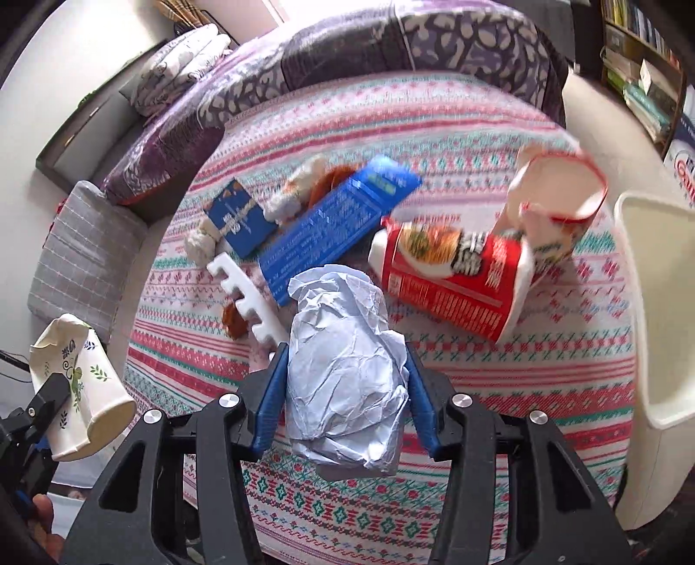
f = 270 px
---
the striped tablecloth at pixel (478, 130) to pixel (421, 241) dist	196 millimeters
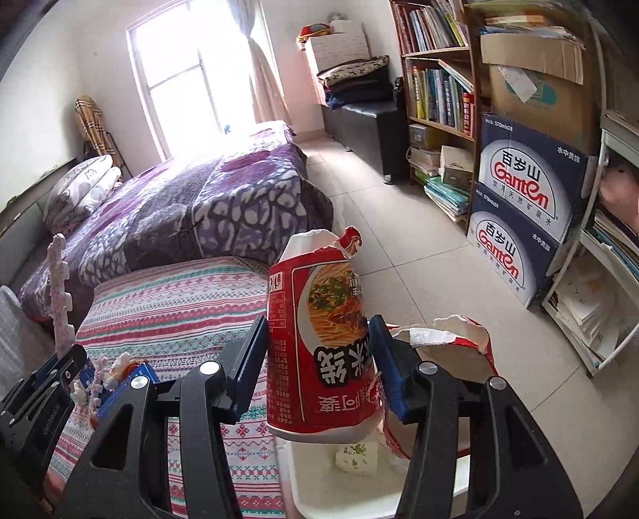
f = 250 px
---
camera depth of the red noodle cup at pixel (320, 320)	100 millimeters
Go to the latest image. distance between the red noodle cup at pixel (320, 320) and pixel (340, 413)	42 millimeters
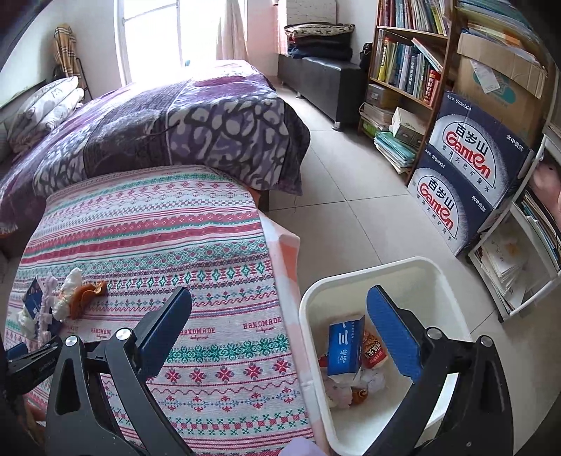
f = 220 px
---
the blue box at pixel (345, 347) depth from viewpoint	323 millimeters
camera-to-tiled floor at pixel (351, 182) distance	819 millimeters
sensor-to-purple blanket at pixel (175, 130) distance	413 millimeters
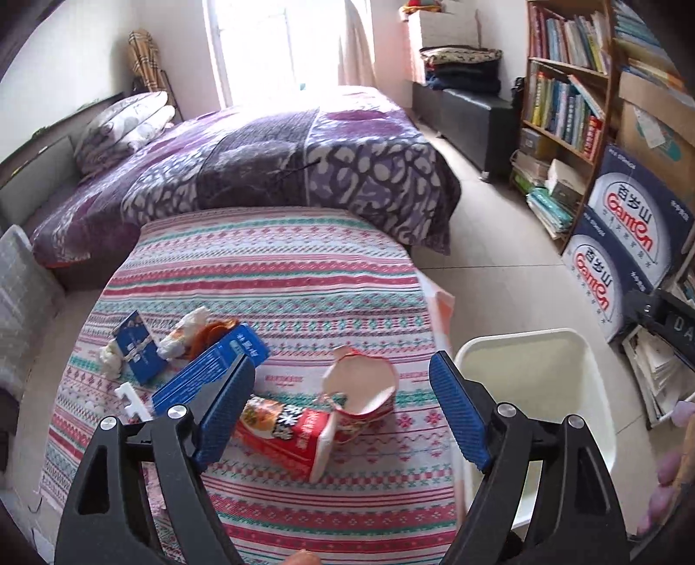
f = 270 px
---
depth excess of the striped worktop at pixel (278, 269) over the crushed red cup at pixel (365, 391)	188 millimeters
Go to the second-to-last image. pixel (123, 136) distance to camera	383 millimeters
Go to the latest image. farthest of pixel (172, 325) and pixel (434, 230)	Pixel (434, 230)
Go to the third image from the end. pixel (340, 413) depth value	89 millimeters
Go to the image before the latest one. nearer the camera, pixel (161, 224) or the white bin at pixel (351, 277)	The white bin at pixel (351, 277)
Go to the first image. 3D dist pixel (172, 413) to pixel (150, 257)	1058 millimeters
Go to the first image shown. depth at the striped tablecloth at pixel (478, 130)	236 millimeters
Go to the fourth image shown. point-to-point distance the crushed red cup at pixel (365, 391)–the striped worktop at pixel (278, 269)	241 millimeters
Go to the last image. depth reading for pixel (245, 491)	190 millimeters
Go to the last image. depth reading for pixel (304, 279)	366 millimeters
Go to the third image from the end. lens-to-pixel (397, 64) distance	1207 millimeters
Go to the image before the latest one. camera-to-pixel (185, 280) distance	239 millimeters
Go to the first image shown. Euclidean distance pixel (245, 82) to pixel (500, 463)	770 millimeters
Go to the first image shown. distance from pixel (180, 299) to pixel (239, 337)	137 millimeters
